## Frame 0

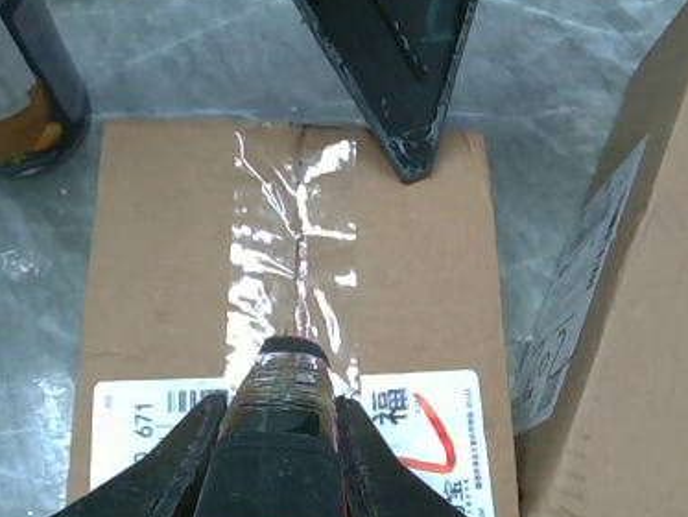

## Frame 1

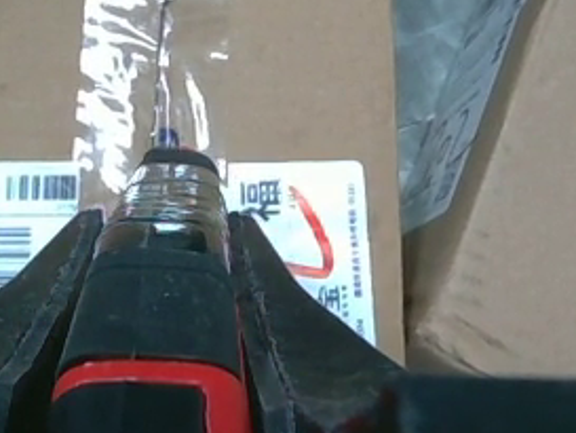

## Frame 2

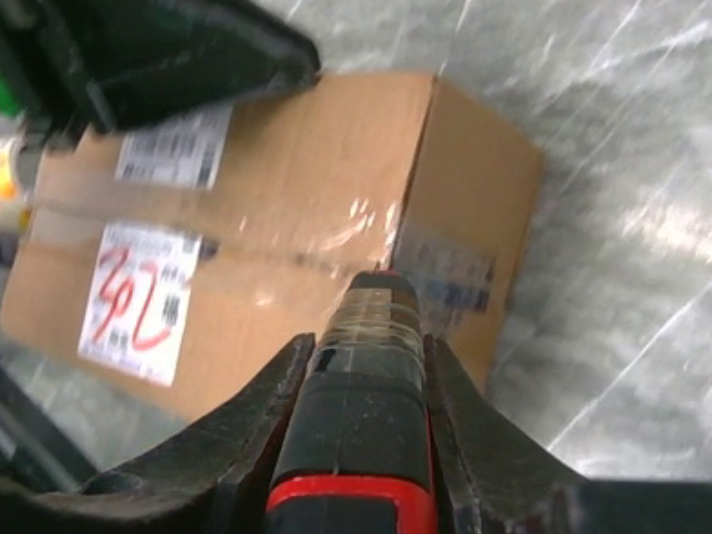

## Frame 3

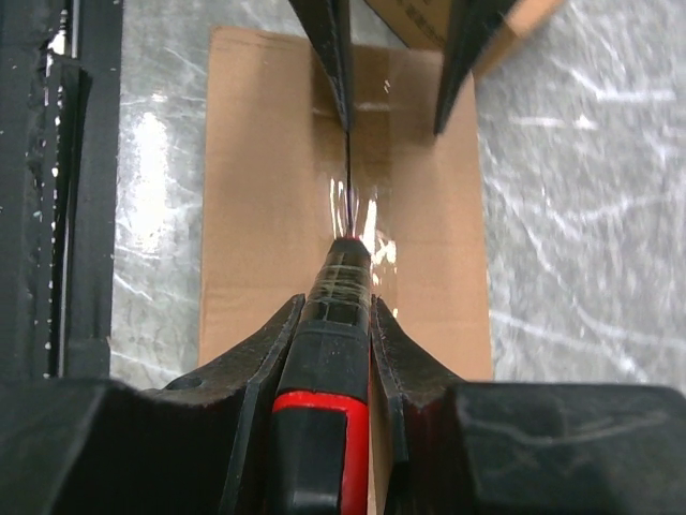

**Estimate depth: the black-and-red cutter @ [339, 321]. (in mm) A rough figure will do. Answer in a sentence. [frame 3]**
I'd say 108 mm.

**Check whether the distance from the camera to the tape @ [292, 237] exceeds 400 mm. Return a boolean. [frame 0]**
false

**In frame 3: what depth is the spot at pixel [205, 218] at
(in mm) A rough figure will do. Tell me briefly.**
Depth: 218 mm.

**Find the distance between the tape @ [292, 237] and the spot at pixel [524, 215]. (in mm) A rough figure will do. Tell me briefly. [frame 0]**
Roughly 157 mm in a straight line.

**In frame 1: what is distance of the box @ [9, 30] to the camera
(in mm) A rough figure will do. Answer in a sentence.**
Its depth is about 245 mm.

